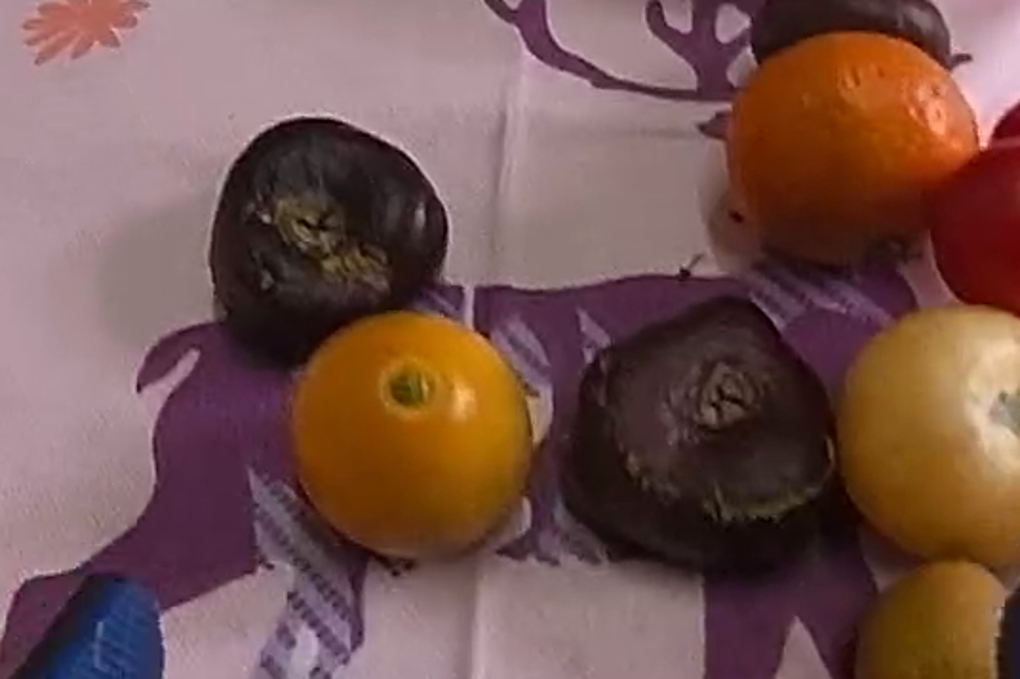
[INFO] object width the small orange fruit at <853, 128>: 1.7 inches
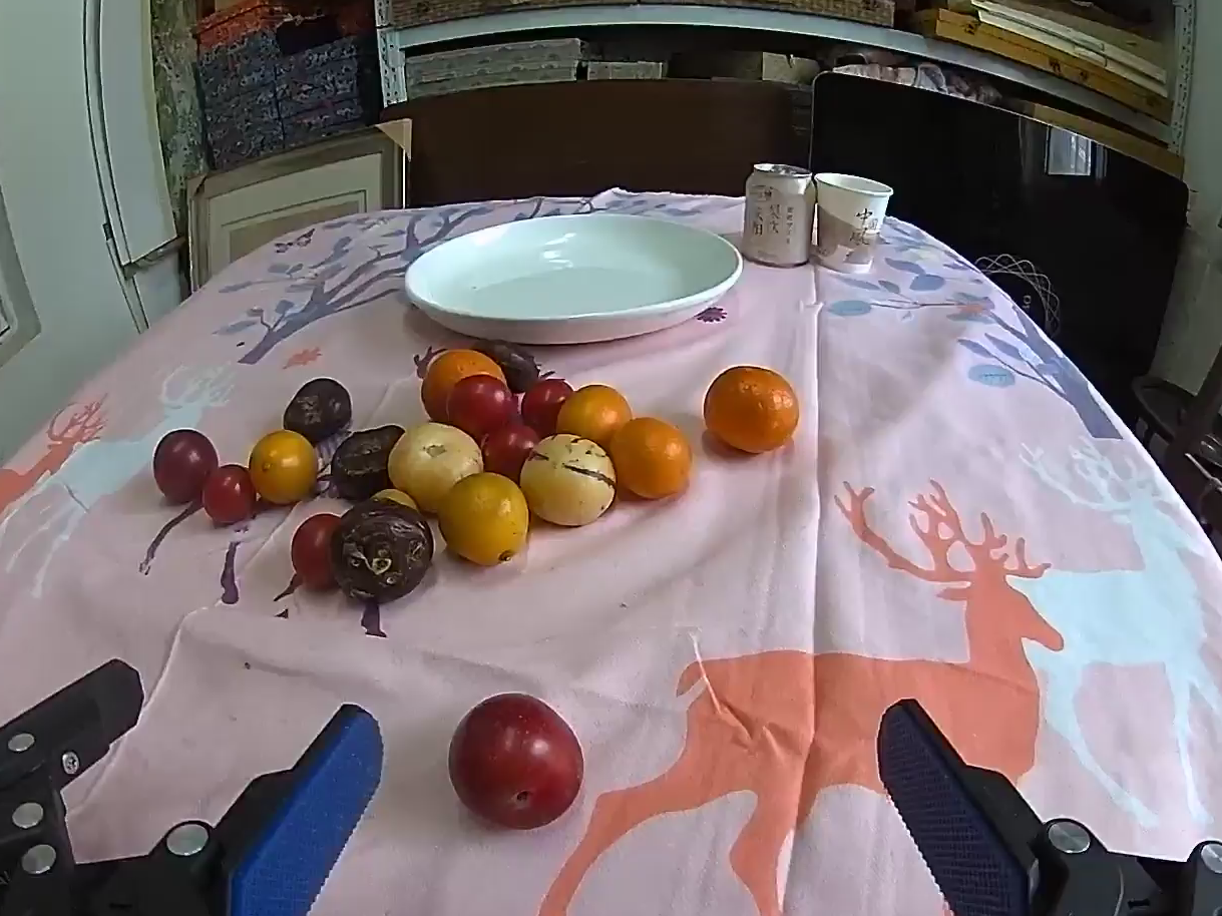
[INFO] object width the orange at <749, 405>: 1.8 inches
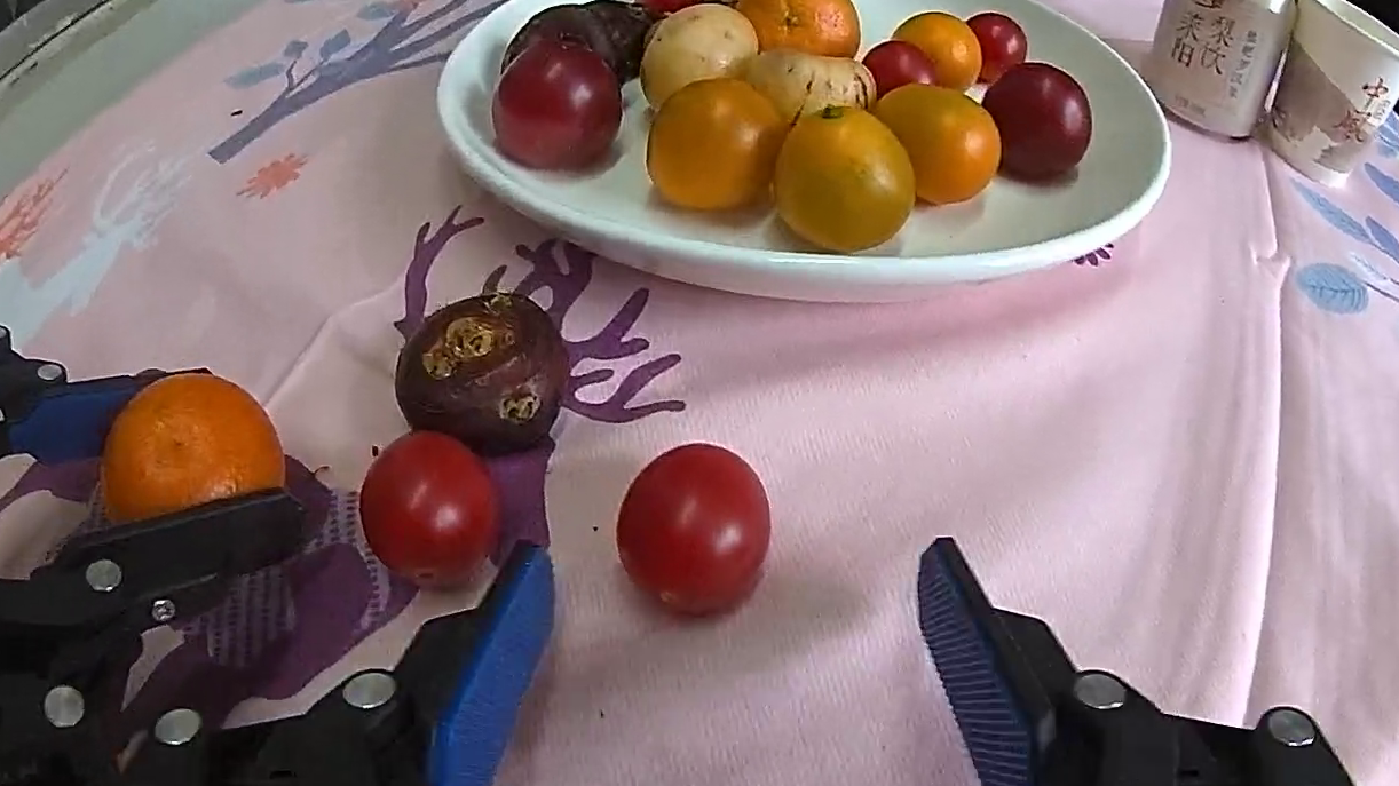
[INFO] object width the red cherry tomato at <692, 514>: 1.1 inches
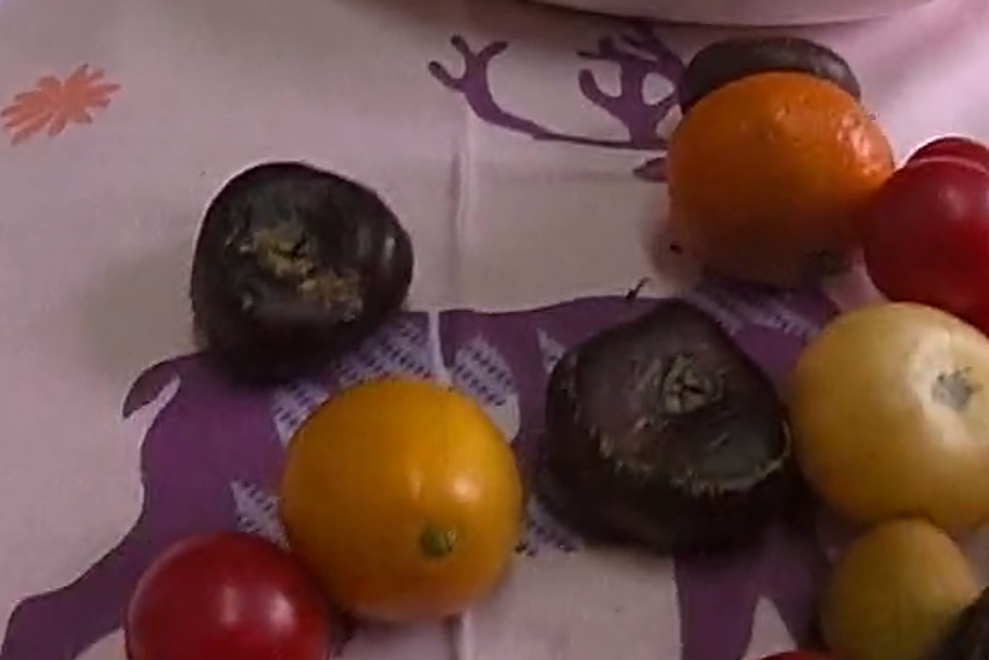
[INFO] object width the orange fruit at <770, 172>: 1.5 inches
